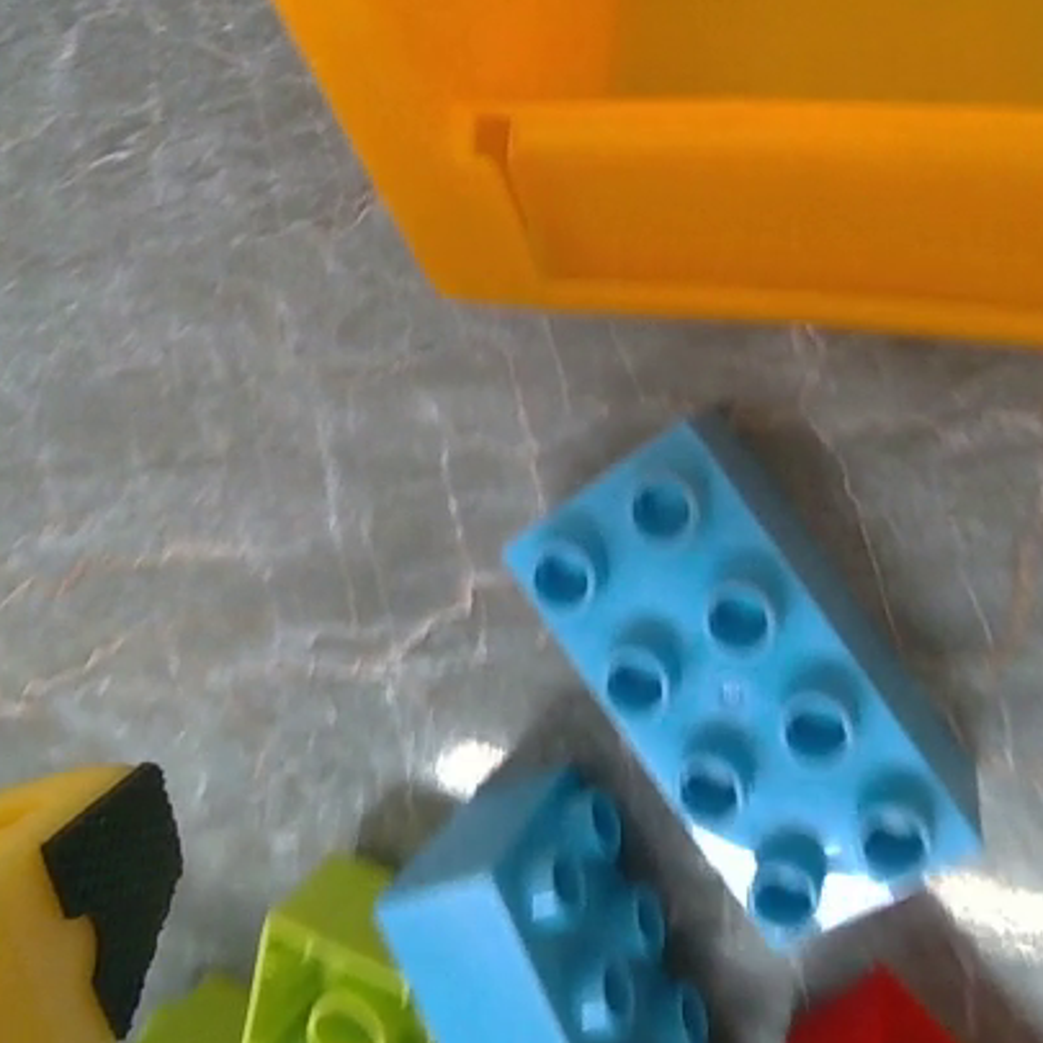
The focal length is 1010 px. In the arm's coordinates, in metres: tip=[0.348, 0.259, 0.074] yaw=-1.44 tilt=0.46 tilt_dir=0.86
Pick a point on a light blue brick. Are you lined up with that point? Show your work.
Light blue brick: at (748, 704)
Where the gripper would land: (722, 684)
Gap right in the image ~ 0.004 m
Gap up in the image ~ -0.003 m
Image right, in the arm's axes = (cos(yaw), sin(yaw)) = (cos(-1.44), sin(-1.44)) = (0.130, -0.991)
Image up, in the arm's axes = (-sin(yaw), cos(yaw)) = (0.991, 0.130)
Move = gap right * image right + gap up * image up = 0.004 * (0.130, -0.991) + (-0.003) * (0.991, 0.130) = (-0.002, -0.004) m
Target = tip + move = (0.348, 0.259) + (-0.002, -0.004) = (0.346, 0.255) m
Length of the move = sqrt((-0.002)**2 + (-0.004)**2) = 0.004 m
Lined up (within 0.02 m)? 0.004 < 0.02, so yes
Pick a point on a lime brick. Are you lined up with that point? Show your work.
Lime brick: at (325, 997)
Where the gripper would land: (722, 684)
Gap right in the image ~ -0.059 m
Gap up in the image ~ -0.055 m
Image right, in the arm's axes = (cos(yaw), sin(yaw)) = (cos(-1.44), sin(-1.44)) = (0.130, -0.991)
Image up, in the arm's axes = (-sin(yaw), cos(yaw)) = (0.991, 0.130)
Move = gap right * image right + gap up * image up = -0.059 * (0.130, -0.991) + (-0.055) * (0.991, 0.130) = (-0.062, 0.051) m
Target = tip + move = (0.348, 0.259) + (-0.062, 0.051) = (0.286, 0.310) m
Length of the move = sqrt((-0.062)**2 + 0.051**2) = 0.080 m
Lined up (within 0.02 m)? 0.080 >= 0.02, so no
